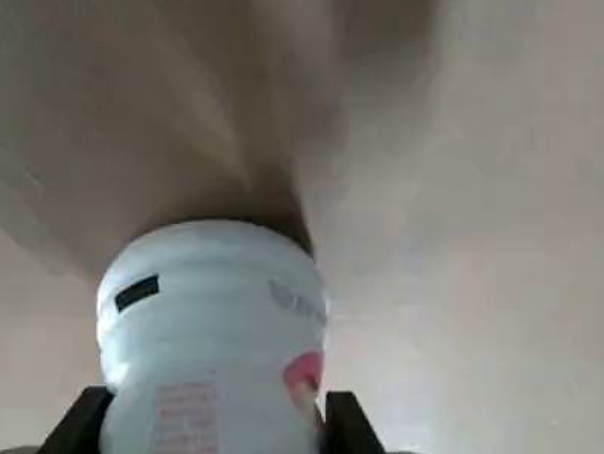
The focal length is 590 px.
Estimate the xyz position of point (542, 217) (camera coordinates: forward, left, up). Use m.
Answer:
(0.161, -0.063, 0.003)

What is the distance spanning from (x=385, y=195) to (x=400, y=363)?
11.0cm

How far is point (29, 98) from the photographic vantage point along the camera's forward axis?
110 mm

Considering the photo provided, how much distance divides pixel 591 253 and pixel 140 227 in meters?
0.130

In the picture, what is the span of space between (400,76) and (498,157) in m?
0.037

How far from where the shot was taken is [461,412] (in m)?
0.296

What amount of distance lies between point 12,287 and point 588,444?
349mm

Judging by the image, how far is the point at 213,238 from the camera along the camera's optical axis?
0.459 feet

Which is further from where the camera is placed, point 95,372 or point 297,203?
point 95,372

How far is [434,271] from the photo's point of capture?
0.589ft

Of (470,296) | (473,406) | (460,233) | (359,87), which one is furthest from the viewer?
(473,406)

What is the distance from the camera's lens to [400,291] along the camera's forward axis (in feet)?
0.615

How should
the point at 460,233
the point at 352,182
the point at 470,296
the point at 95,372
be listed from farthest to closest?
the point at 95,372, the point at 470,296, the point at 460,233, the point at 352,182

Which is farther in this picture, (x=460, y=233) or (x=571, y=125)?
(x=460, y=233)

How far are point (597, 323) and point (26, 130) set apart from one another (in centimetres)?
20.2

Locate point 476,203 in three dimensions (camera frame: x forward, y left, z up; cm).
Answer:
(15.3, -4.4, 0.6)

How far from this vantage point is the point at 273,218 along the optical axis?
5.89 inches

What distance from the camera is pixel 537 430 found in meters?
0.336

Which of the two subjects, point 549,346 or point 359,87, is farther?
point 549,346

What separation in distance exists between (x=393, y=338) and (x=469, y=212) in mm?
76

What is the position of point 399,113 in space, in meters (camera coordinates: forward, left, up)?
(0.124, -0.020, 0.024)

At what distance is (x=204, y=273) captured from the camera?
0.445 feet

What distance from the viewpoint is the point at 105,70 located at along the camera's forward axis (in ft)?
0.350
